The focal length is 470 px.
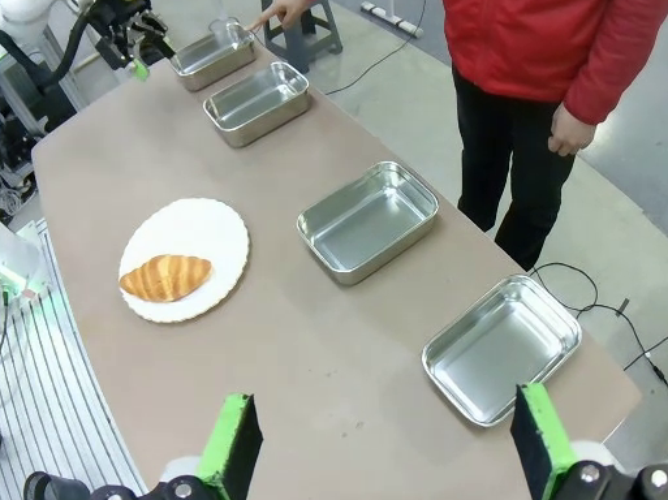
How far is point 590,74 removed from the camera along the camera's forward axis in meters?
0.677

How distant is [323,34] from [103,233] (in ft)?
6.954

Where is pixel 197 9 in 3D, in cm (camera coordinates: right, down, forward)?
(-97.4, -168.7, 292.6)

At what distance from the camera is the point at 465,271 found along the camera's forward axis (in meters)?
0.641

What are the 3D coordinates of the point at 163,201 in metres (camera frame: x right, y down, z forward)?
(-0.305, -0.089, 0.803)

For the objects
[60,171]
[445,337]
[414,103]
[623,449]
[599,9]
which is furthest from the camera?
[414,103]

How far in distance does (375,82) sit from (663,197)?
1.470 m

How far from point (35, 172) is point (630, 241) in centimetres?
195.2

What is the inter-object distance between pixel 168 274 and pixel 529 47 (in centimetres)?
69.8

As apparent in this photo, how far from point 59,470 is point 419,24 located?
268.7cm

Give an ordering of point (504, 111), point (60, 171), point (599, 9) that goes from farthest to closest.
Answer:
point (504, 111), point (60, 171), point (599, 9)

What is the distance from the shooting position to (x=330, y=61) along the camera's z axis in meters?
2.416

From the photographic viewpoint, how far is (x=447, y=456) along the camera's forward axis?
51.4 cm

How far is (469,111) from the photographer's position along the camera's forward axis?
43.50 inches

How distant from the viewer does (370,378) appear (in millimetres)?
582

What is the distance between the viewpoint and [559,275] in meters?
1.556

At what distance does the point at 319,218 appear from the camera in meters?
0.695

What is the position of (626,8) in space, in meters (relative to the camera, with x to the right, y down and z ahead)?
(0.435, -0.374, 0.548)

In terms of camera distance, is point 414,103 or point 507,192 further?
point 414,103

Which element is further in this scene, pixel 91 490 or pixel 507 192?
pixel 507 192

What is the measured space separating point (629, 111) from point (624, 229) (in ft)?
2.476

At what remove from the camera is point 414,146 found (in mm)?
1988

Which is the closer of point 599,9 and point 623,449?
point 599,9
